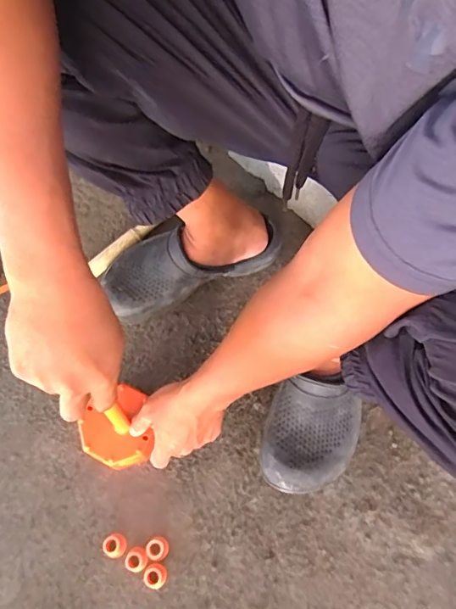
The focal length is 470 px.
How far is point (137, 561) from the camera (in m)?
0.576
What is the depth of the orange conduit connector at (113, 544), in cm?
59.1
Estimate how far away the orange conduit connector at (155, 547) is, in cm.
59.0
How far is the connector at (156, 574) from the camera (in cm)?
57.5
